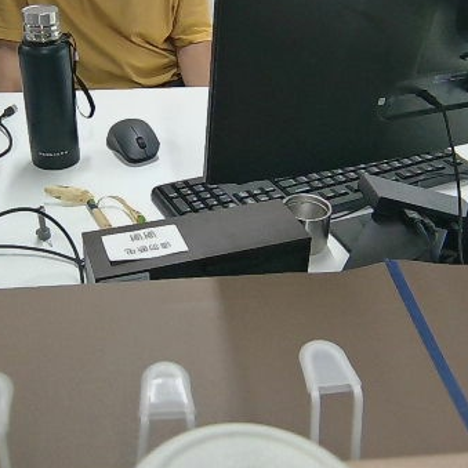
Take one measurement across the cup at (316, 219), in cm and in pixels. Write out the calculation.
Real size ≈ 6.3 cm
Edge pixels: (302, 193), (327, 241)
Apparent size = √((327 - 302)² + (241 - 193)²) = 54 px
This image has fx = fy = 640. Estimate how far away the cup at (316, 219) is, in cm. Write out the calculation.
Distance from the camera = focal length × real size / apparent size = 640 × 6.3 / 54 = 74.7 cm
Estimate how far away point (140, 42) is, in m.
1.493
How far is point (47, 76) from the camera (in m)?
0.855
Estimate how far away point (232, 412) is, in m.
0.424
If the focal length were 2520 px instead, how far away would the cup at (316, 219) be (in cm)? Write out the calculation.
Distance from the camera = focal length × real size / apparent size = 2520 × 6.3 / 54 = 294.0 cm
